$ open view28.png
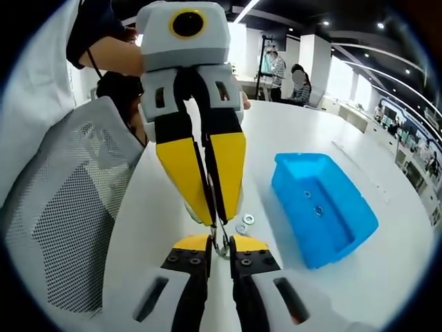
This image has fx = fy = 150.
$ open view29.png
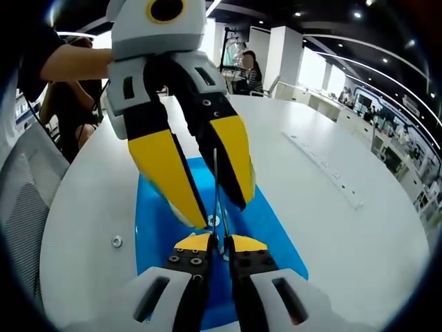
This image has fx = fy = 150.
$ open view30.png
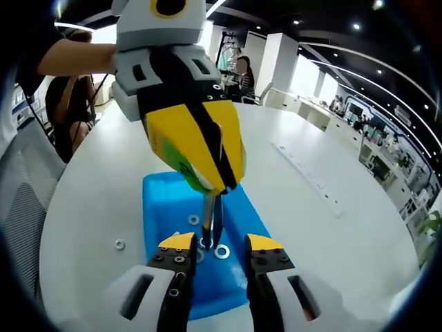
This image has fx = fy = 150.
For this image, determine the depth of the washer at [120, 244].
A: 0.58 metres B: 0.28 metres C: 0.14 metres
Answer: C: 0.14 metres
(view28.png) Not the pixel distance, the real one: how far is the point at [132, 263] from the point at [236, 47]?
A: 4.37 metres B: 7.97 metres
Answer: A: 4.37 metres
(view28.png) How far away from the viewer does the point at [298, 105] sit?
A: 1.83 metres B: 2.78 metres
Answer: A: 1.83 metres
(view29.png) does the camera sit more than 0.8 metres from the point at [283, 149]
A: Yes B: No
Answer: B: No
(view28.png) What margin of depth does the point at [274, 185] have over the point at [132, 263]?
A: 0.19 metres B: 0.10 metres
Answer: B: 0.10 metres
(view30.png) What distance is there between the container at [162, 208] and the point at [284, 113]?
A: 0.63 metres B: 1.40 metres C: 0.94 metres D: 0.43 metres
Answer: C: 0.94 metres
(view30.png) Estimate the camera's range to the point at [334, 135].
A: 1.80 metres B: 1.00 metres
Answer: A: 1.80 metres
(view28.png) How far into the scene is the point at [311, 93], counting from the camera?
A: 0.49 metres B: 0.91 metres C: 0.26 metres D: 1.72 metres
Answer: D: 1.72 metres
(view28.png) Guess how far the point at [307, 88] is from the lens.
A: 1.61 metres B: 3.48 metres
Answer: A: 1.61 metres
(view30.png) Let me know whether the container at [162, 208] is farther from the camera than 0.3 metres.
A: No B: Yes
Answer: A: No
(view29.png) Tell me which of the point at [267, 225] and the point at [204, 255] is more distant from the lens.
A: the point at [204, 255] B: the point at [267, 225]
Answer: B: the point at [267, 225]
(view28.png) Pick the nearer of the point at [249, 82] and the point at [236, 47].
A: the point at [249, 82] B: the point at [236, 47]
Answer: A: the point at [249, 82]
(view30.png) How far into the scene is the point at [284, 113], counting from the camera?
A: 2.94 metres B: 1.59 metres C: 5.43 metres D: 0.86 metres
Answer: D: 0.86 metres
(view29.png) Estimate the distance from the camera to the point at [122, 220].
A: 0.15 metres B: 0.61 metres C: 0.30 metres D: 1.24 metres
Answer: A: 0.15 metres
